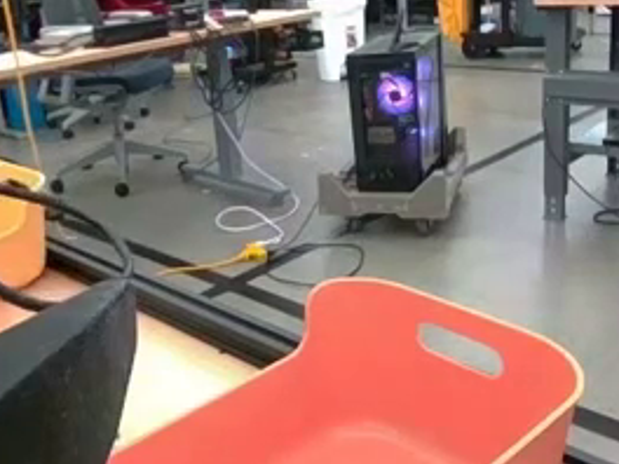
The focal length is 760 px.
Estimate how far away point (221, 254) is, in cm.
257.5
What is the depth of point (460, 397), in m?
0.343
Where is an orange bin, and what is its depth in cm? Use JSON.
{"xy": [338, 441], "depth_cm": 37.4}
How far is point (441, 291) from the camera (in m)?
2.170
